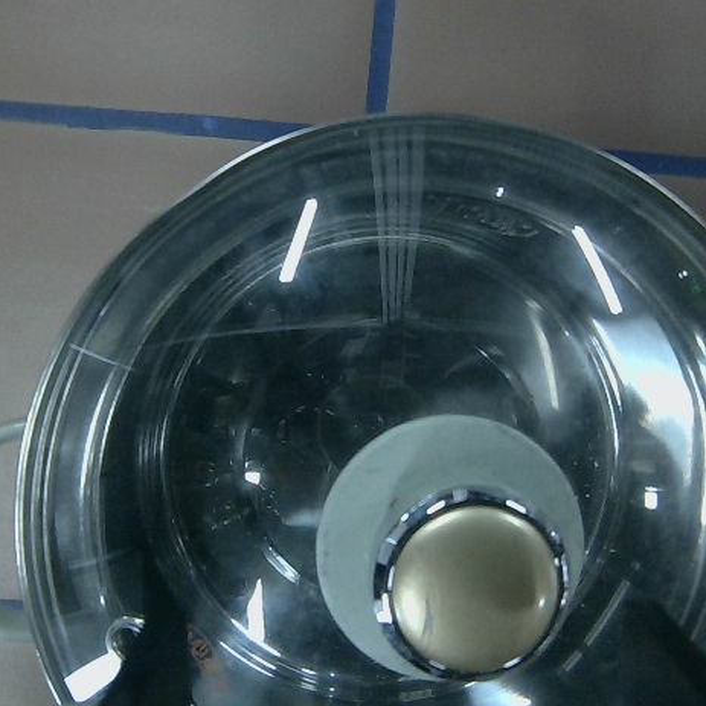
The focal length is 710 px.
(1) how far from the pot at pixel (x=467, y=473) are the gripper tips right now
Solution: About 0.038 meters
